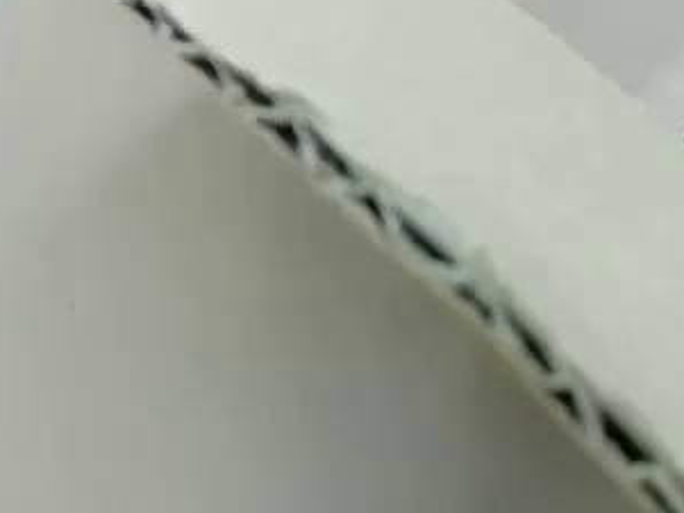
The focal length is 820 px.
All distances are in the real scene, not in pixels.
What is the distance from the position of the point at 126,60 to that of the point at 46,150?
4.6cm

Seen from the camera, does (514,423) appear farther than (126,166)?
No

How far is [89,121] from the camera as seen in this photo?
0.299 metres

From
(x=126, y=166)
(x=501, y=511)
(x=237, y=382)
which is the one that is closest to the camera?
(x=501, y=511)

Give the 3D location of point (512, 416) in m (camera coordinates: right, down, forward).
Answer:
(0.051, 0.047, 0.240)

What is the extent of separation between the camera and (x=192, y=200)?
0.281 meters

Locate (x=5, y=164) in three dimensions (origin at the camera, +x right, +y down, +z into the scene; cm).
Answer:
(-13.1, -3.9, 30.3)

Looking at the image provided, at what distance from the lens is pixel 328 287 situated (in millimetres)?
263

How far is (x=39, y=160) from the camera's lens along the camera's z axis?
0.300 m

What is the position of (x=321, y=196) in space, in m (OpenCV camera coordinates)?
(-0.007, -0.020, 0.271)

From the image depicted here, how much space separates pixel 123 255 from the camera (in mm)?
282

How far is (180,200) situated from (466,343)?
110 millimetres

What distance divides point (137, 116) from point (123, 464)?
12.5 cm

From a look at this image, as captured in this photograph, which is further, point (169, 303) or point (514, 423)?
point (169, 303)

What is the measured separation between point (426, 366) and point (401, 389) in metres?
0.010

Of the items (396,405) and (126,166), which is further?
(126,166)

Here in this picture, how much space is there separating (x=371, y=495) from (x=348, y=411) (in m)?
0.027

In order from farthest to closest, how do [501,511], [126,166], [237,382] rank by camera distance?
[126,166]
[237,382]
[501,511]

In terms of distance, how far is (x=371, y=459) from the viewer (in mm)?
246

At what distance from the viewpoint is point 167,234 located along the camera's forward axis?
0.280m

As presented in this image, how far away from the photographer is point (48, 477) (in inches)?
10.53

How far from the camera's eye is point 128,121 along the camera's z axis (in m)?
0.295
